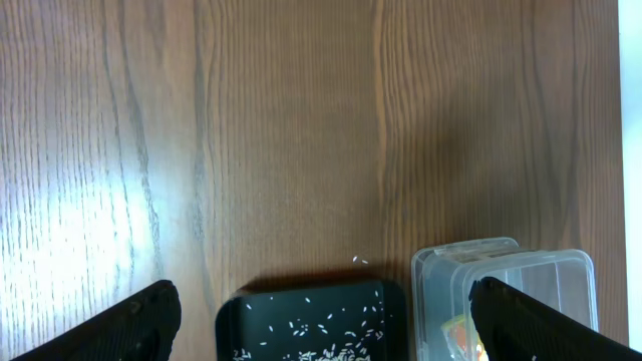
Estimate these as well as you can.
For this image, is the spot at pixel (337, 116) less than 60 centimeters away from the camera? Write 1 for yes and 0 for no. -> 1
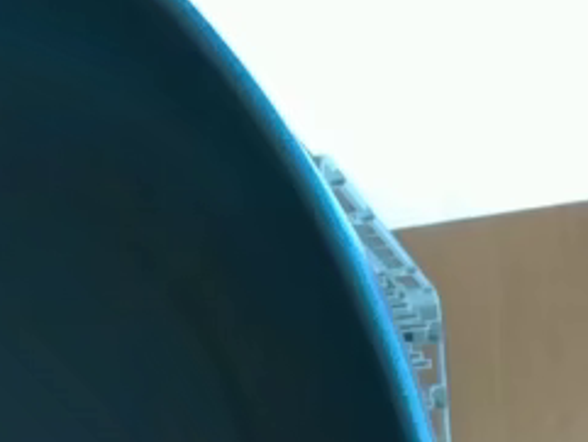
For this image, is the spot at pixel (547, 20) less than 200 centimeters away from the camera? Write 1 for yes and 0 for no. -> 1
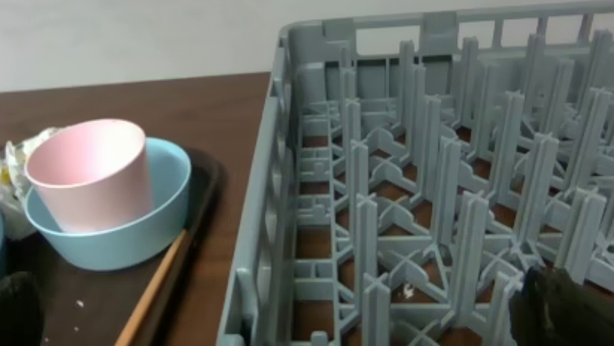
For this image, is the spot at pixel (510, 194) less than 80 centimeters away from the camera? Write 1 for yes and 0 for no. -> 1
